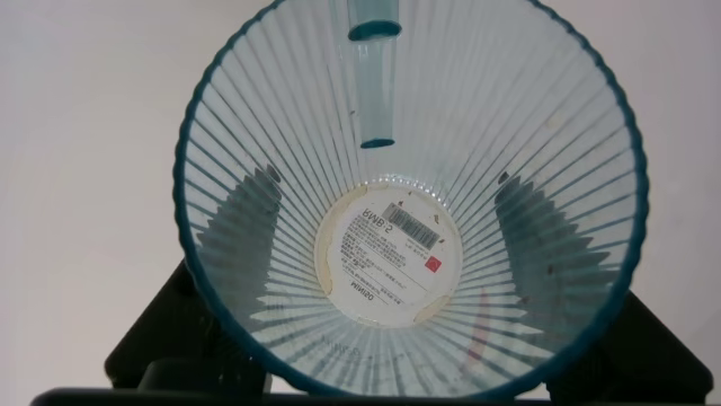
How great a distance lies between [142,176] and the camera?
299mm

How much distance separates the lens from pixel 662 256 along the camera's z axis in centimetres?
31.3

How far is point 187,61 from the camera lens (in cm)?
29.5

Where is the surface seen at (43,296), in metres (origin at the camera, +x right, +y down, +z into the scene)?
(-0.266, 0.081, 0.308)

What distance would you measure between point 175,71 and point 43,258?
0.196m

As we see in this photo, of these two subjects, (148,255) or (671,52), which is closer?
(148,255)

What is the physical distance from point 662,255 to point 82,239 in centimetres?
49.8

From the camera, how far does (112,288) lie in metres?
0.302

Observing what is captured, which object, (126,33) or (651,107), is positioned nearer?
(126,33)

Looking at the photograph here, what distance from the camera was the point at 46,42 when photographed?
30.9 centimetres

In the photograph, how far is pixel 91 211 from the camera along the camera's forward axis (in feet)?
0.996

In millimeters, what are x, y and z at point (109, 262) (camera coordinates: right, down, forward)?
(-204, 51, 302)

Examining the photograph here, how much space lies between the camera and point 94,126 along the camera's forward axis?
30.4 centimetres

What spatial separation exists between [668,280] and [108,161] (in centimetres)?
48.6

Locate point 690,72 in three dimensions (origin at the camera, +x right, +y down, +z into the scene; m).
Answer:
(0.311, -0.119, 0.333)

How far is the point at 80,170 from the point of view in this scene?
305 millimetres

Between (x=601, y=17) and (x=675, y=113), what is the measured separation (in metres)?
0.115

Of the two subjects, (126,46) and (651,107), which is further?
(651,107)

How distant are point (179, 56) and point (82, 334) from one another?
9.71 inches

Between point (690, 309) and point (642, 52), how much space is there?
0.232 metres

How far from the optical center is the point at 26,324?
310mm
